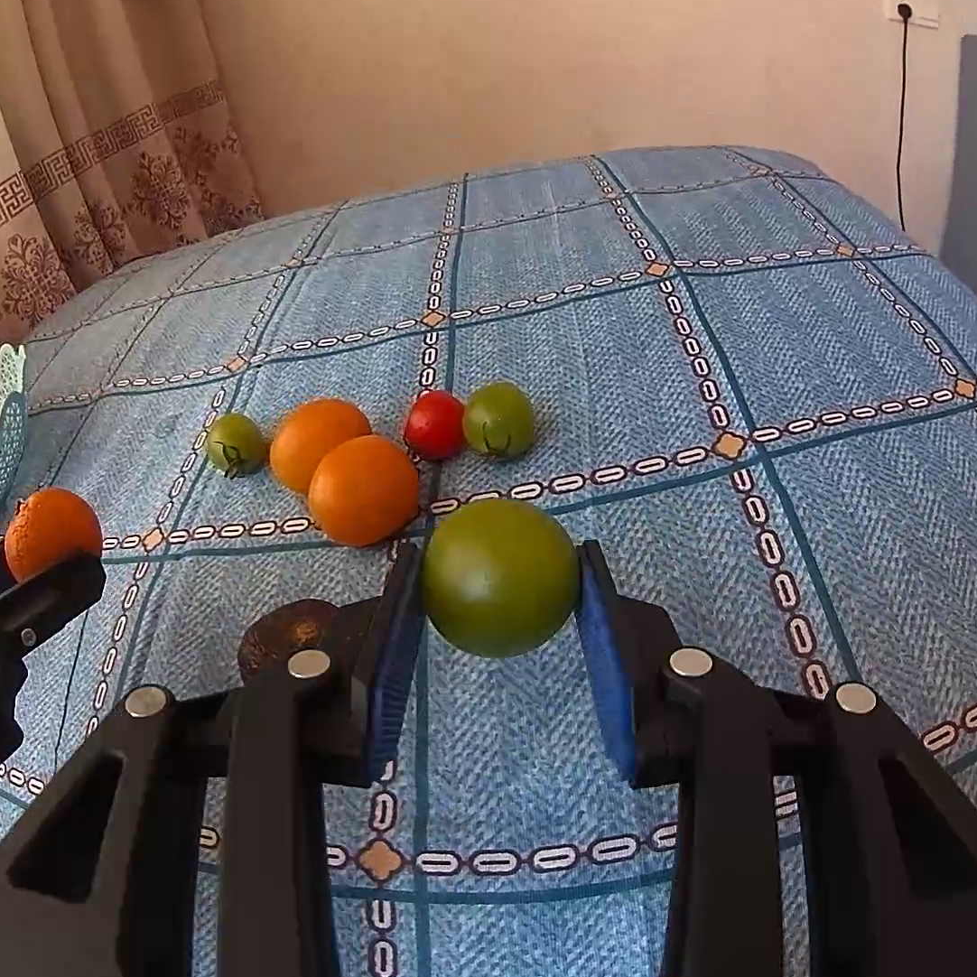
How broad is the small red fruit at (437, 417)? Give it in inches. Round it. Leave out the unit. 1
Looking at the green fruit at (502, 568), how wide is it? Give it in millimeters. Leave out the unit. 31
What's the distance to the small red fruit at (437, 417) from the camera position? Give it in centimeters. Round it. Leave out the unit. 22
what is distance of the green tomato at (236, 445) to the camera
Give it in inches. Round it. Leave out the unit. 9
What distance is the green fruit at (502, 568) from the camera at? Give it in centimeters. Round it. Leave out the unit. 10
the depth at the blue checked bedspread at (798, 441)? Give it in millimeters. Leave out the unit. 187
